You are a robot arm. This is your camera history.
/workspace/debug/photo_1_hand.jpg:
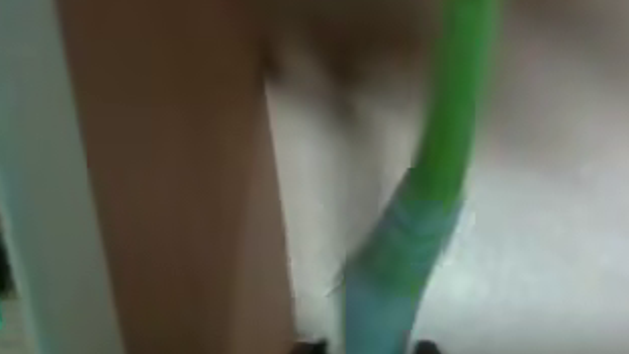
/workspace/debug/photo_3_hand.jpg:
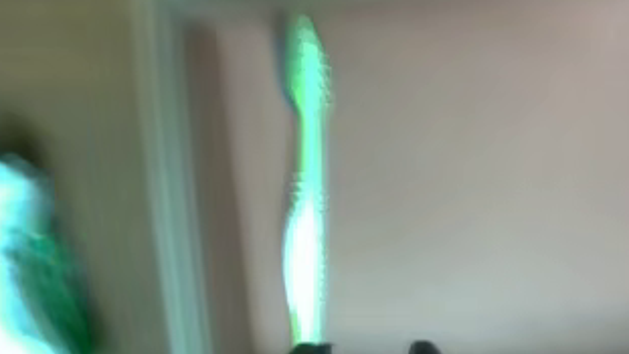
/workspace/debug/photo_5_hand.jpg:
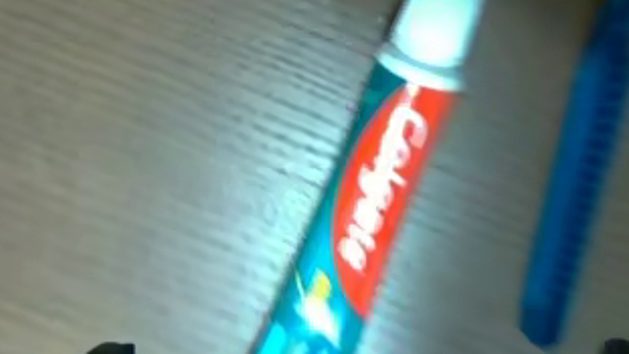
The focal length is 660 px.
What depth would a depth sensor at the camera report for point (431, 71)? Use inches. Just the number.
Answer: 6
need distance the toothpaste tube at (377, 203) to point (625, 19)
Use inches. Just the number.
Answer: 3
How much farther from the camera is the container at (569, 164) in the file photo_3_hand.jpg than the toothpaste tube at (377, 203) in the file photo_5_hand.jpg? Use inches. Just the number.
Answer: 3
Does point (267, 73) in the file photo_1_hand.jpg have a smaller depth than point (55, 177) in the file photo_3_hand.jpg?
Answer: Yes
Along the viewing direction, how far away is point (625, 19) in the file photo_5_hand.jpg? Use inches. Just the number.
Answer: 6
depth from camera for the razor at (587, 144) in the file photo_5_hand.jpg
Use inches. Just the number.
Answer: 6
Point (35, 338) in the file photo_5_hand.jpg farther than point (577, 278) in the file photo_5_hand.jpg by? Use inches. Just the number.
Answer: 2
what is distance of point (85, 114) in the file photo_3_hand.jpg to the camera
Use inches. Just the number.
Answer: 10
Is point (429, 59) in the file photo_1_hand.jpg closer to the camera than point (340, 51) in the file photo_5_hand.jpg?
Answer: Yes
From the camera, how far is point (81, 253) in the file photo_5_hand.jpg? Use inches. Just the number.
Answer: 8
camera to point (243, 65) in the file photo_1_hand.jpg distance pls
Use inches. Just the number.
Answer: 5
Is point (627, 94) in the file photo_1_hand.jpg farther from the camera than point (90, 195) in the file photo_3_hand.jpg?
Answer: No
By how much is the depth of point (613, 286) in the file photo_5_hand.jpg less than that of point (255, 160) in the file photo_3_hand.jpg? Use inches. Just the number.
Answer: 3
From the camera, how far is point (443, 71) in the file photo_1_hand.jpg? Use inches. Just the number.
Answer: 5
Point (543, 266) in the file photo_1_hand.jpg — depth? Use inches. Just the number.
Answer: 6
